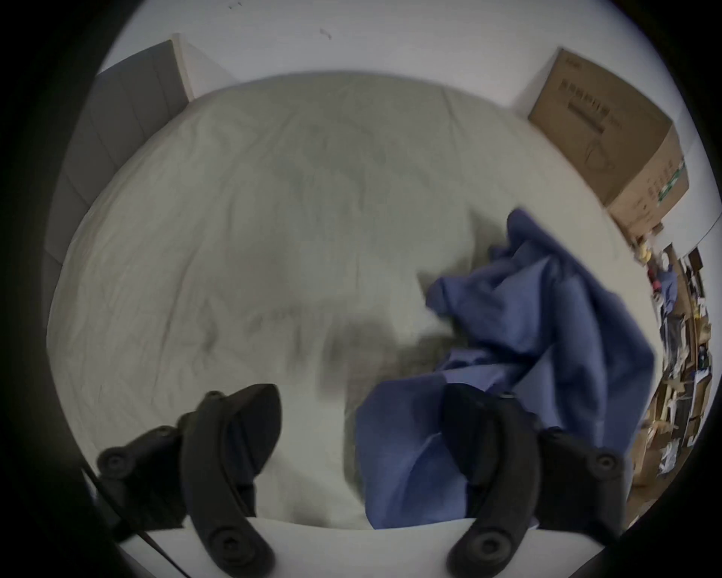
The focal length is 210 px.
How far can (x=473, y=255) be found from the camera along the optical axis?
185 mm

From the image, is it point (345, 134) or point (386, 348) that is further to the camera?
point (345, 134)

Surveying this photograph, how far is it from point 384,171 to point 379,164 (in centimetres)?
1.6

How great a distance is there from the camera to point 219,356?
13.4cm

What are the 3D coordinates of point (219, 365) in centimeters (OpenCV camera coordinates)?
(-10.7, 5.7, 13.1)

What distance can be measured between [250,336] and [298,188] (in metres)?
0.15

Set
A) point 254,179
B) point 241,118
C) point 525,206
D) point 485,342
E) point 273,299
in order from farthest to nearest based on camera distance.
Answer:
point 241,118 > point 525,206 > point 254,179 > point 273,299 > point 485,342

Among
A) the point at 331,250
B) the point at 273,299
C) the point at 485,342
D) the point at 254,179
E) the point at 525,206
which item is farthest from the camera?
the point at 525,206

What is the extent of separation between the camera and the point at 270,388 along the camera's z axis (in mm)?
91

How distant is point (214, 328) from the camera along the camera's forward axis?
0.464 feet

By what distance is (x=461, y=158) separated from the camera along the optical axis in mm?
256

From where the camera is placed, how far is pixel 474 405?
0.07 metres

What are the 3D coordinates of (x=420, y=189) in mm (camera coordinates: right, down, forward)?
(65, -111, 215)

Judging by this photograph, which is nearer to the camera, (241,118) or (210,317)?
(210,317)

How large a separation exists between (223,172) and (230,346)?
0.23 meters

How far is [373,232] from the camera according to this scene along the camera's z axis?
0.608 feet

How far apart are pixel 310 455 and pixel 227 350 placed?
9.7cm

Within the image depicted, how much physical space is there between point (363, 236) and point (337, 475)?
0.19 metres

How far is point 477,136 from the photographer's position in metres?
0.31

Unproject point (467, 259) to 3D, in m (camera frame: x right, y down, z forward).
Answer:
(0.099, -0.028, 0.182)

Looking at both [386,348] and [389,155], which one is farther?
[389,155]

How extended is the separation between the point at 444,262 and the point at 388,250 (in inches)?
2.02

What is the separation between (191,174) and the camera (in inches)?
8.47
